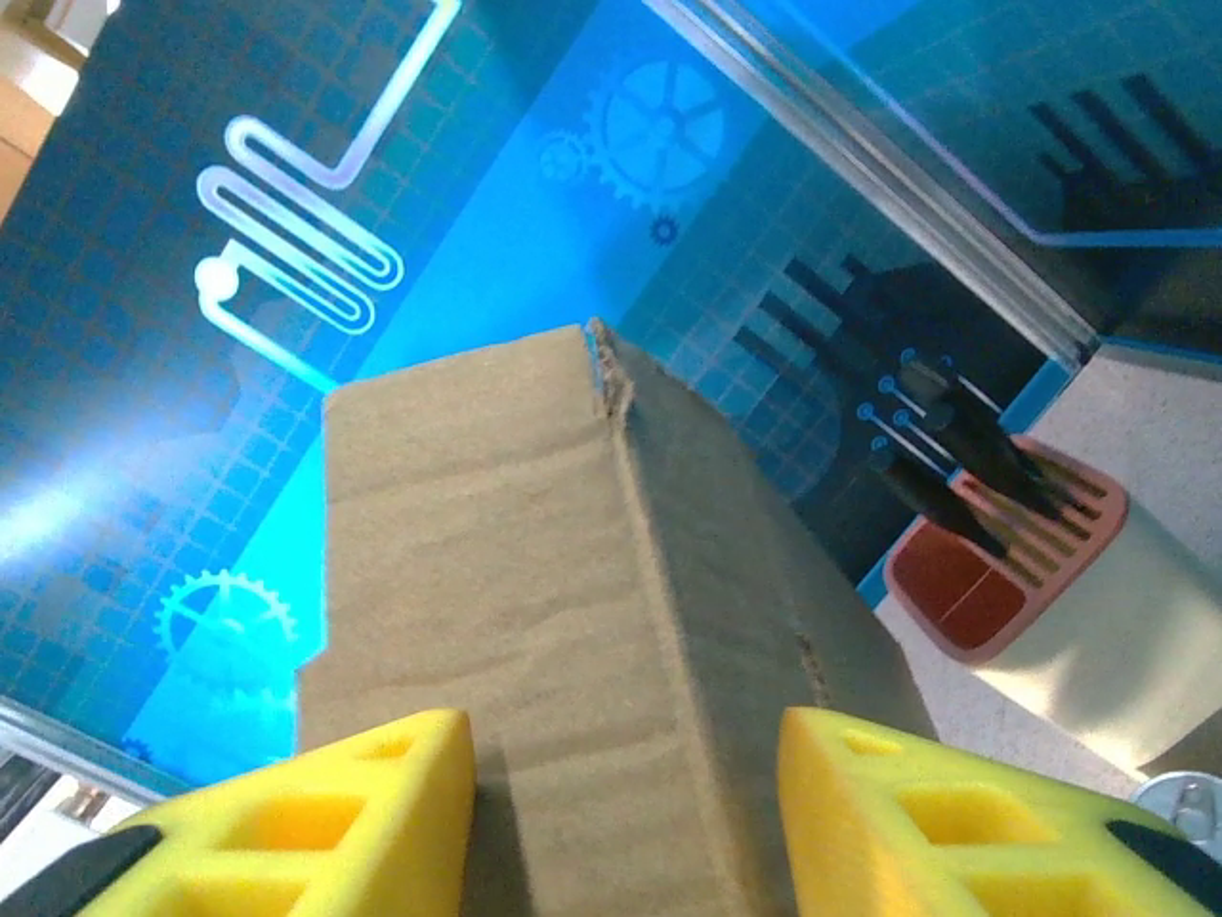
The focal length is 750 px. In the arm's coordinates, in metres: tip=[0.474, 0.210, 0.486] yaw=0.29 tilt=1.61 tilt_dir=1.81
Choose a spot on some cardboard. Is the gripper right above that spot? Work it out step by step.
Cardboard: at (566, 558)
Spot straight below the gripper: (696, 788)
Gap right in the picture: about 0.000 m
Gap up in the picture: about 0.032 m
Picture right, in the arm's axes = (cos(yaw), sin(yaw)) = (cos(0.29), sin(0.29)) = (0.958, 0.286)
Picture up, in the arm's axes = (-sin(yaw), cos(yaw)) = (-0.286, 0.958)
Move = gap right * picture right + gap up * picture up = 0.000 * (0.958, 0.286) + 0.032 * (-0.286, 0.958) = (-0.009, 0.031) m
New position = tip + move = (0.474, 0.210) + (-0.009, 0.031) = (0.465, 0.241) m
Distance to move = sqrt((-0.009)^2 + 0.031^2) = 0.032 m
Lined up (within 0.02 m)? 0.032 >= 0.02, so no
